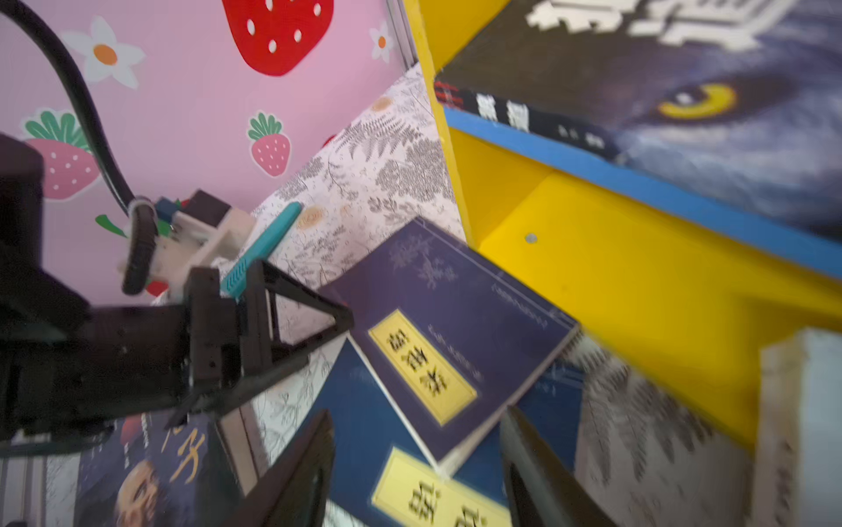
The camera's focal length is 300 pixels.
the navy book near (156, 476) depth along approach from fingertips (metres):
0.079
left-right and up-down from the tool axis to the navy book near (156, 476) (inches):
left by 8.3, then down by 6.7
